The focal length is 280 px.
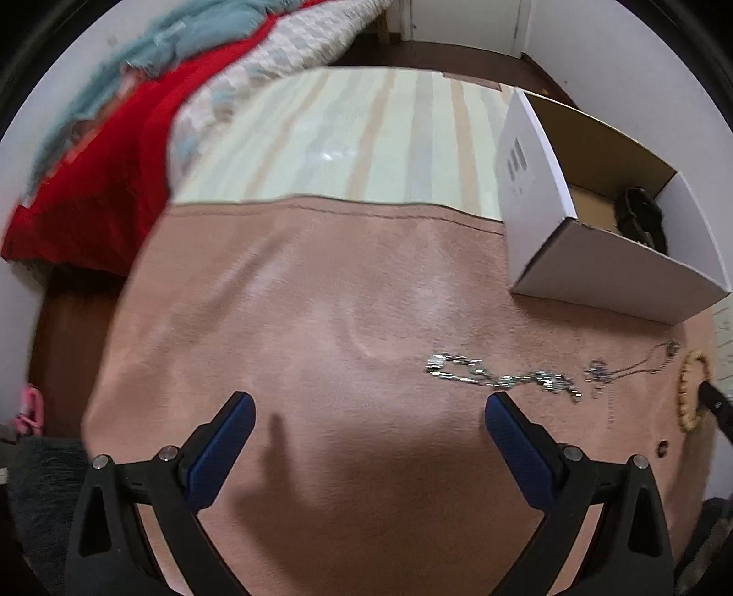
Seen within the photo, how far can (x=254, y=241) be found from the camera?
16.9cm

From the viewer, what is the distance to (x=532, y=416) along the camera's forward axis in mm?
122

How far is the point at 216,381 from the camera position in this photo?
0.138 m

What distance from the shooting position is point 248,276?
160 mm

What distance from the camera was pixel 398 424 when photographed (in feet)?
0.416

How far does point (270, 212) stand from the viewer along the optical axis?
0.581ft

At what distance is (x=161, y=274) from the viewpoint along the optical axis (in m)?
0.167

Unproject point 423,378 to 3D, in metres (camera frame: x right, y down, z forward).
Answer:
(0.027, 0.033, 0.134)

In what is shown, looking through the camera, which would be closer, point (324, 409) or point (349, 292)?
point (324, 409)

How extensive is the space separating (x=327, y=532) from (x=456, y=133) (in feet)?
0.967

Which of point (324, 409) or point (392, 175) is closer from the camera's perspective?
point (324, 409)

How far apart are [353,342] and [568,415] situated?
0.128 metres

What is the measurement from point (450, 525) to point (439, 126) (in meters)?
0.287

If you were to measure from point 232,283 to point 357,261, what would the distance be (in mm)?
79

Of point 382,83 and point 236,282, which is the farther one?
point 382,83

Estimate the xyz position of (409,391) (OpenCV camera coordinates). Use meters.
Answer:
(0.020, 0.039, 0.132)

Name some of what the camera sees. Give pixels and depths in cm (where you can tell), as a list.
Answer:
- bracelet (688, 394)
- open white box (596, 271): 10.3 cm
- silver chain (500, 381)

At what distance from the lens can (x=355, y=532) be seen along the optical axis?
0.354 ft
